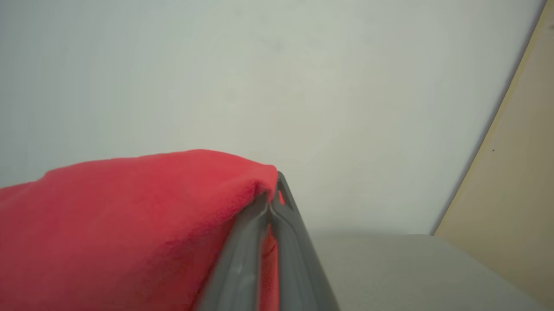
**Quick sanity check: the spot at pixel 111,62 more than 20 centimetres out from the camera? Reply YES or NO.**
YES.

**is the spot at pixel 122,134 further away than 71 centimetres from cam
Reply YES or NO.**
NO.

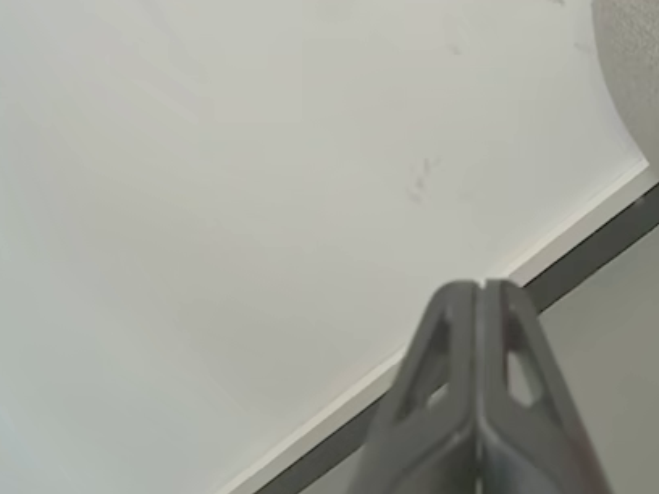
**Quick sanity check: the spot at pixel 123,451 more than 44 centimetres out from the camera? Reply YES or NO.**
YES.

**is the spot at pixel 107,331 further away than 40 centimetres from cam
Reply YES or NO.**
YES.

